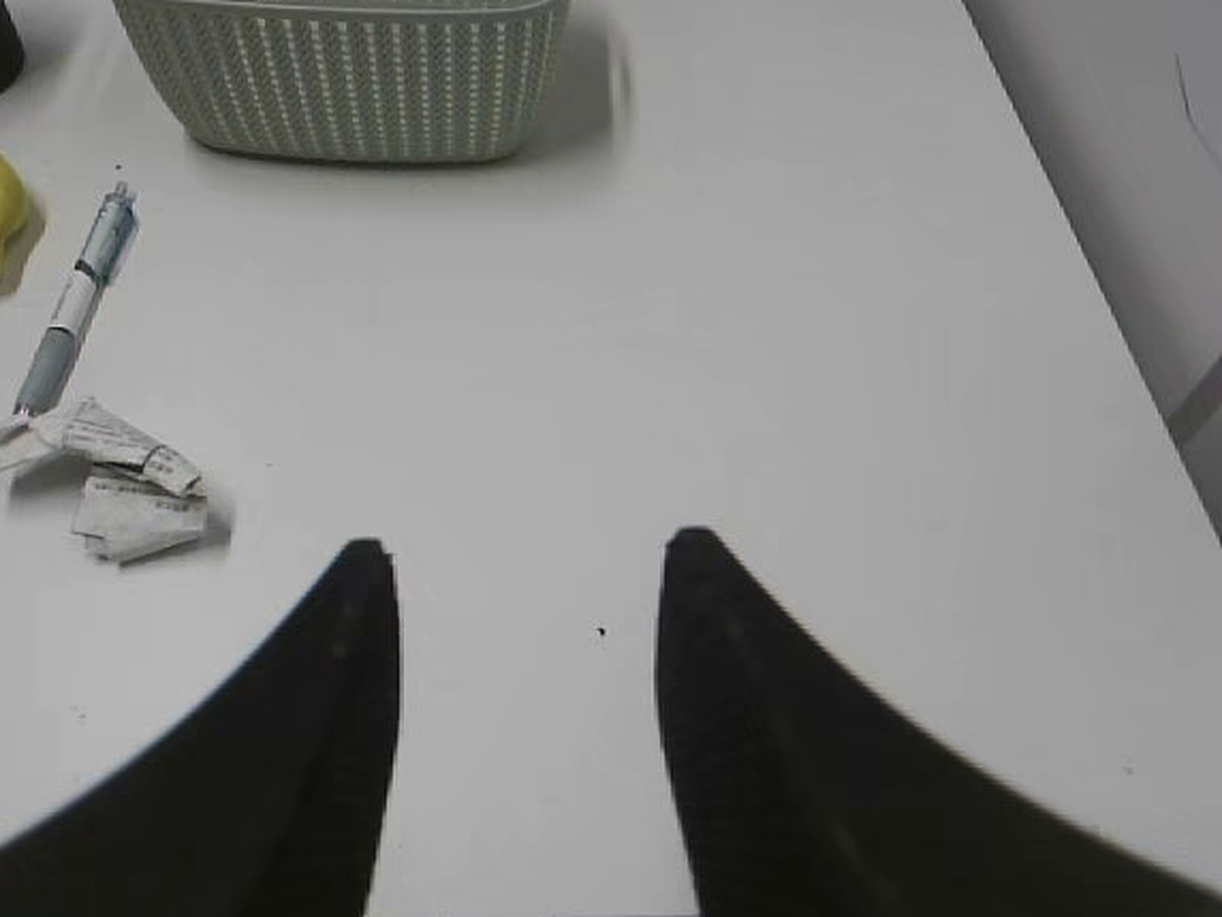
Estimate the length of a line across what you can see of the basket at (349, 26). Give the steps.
Physical size ~ 18.5 cm
Opposite edges: (131, 41), (558, 41)
Size in pixels = 558 - 131 = 427 px
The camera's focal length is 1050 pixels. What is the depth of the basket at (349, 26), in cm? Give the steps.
Distance = focal length * physical size / size in pixels = 1050 * 18.5 / 427 = 45.5 cm
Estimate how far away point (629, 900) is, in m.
0.306
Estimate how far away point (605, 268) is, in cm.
46.4
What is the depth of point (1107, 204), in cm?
49.1
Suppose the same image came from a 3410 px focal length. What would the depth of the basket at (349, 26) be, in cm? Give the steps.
Distance = focal length * physical size / size in pixels = 3410 * 18.5 / 427 = 147.7 cm
